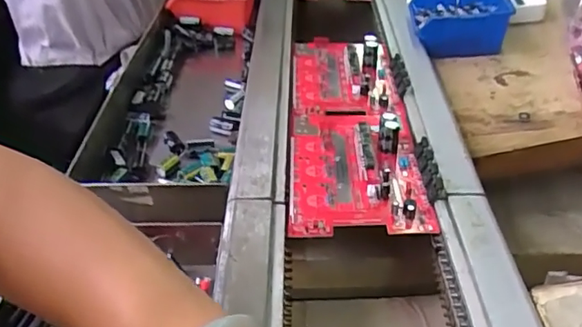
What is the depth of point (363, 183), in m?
0.504
